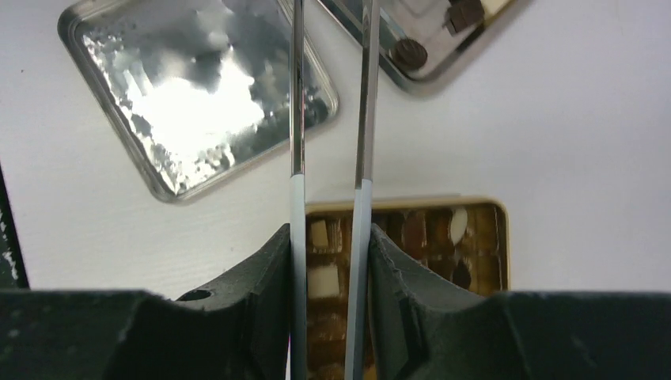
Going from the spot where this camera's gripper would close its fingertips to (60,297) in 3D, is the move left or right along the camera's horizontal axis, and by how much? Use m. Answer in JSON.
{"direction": "left", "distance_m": 0.026}

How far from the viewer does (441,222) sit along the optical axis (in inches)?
11.75

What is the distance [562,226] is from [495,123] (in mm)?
130

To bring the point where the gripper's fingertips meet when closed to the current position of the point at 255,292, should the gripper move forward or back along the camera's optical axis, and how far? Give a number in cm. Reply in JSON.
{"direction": "back", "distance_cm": 7.4}

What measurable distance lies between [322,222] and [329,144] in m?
0.077

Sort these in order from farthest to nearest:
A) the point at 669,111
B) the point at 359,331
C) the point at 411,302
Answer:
1. the point at 669,111
2. the point at 359,331
3. the point at 411,302

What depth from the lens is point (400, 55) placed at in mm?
317

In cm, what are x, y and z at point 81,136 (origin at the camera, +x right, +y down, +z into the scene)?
(-21.9, -4.7, 29.4)

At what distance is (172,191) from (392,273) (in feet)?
0.874

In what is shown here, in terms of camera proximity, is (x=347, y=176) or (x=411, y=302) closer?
(x=411, y=302)

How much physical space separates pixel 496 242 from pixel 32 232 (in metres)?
0.399

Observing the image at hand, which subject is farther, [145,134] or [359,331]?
[145,134]

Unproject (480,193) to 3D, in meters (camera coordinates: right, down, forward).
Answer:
(0.148, 0.002, 0.343)

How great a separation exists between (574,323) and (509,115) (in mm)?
361

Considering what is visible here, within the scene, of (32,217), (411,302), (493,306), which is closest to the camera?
(493,306)

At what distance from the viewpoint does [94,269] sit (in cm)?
29.8

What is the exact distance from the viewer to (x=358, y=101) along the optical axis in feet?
1.071

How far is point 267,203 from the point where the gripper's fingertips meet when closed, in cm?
17.7

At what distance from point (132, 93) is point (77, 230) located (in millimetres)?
129

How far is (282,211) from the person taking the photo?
318 mm

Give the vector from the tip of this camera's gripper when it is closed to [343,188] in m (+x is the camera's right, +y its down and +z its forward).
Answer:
(0.011, -0.020, 0.175)

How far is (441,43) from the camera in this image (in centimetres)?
33.3

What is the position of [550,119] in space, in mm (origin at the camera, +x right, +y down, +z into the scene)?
(224, -74, 352)

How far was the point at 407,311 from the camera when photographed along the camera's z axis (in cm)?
6.4

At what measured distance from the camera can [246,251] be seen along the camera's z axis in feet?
1.032

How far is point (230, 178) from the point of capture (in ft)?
1.022

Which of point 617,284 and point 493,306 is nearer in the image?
point 493,306
